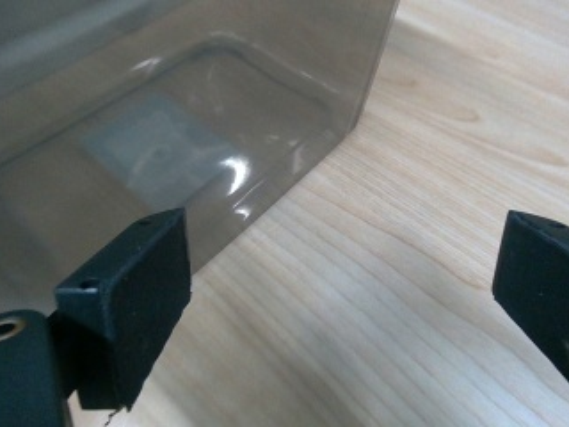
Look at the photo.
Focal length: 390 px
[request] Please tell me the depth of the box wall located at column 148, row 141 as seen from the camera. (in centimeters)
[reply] 20.5 centimeters
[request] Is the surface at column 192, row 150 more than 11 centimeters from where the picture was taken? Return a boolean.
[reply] True
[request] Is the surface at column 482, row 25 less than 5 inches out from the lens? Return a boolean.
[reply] False
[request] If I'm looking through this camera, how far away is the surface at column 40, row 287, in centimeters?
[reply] 16.1 centimeters
